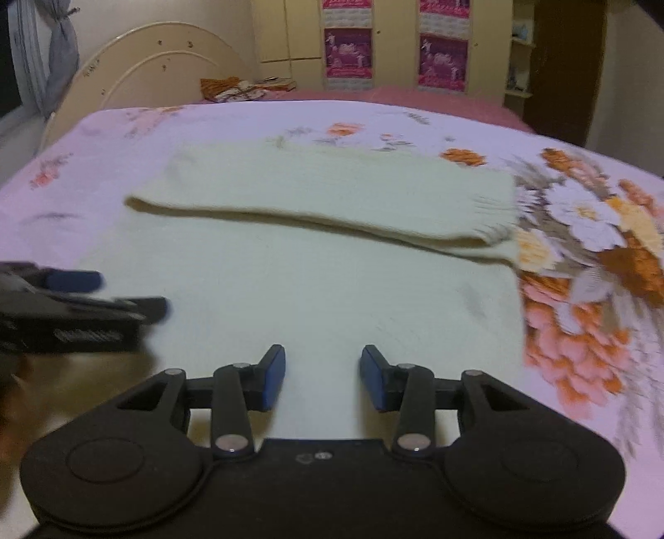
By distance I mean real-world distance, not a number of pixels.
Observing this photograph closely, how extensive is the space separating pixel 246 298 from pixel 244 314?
0.013 m

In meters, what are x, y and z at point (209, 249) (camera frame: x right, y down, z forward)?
(-0.092, -0.025, 0.229)

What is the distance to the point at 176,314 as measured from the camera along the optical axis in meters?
0.186

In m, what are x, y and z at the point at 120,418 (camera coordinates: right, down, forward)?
(-0.048, 0.032, 0.055)

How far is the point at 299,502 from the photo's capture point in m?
0.041

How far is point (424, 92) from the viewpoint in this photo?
161.9 cm

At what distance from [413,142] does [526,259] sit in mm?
238

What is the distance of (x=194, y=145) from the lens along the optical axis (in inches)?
14.48

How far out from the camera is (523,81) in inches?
77.59

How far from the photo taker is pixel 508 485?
3.9 centimetres

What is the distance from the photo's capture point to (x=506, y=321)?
6.55 inches

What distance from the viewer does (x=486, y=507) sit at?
3.5cm

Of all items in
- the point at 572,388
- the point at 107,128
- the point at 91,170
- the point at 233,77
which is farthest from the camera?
the point at 233,77

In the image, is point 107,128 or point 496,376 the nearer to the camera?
point 496,376

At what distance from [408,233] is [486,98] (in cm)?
259.6

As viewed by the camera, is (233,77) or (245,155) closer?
(245,155)

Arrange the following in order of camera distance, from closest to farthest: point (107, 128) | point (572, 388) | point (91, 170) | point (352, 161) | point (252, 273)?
point (572, 388) < point (252, 273) < point (352, 161) < point (91, 170) < point (107, 128)

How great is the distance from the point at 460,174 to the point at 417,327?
0.681 feet

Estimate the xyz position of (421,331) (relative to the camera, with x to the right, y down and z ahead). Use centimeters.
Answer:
(5.5, 2.8, 16.9)

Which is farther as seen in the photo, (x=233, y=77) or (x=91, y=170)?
(x=233, y=77)

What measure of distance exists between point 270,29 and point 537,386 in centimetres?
288.4

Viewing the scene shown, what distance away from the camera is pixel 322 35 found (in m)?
1.908

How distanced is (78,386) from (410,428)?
0.204m
